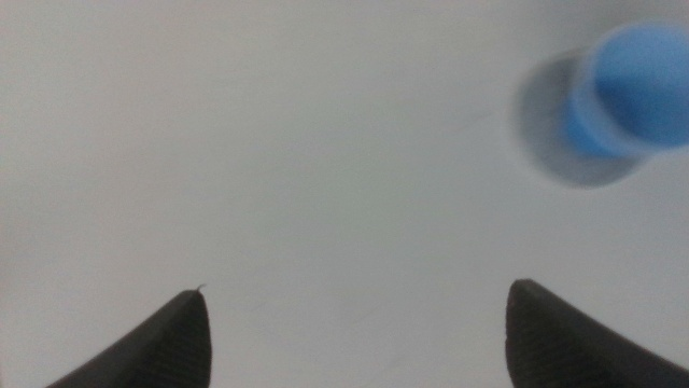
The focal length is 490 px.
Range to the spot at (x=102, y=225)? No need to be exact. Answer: 35 cm
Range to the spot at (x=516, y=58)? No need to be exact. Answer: 33 cm
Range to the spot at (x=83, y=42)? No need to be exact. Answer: 38 cm
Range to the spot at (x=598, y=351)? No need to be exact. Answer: 8 cm
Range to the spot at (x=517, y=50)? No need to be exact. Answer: 33 cm
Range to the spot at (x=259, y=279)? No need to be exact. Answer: 33 cm
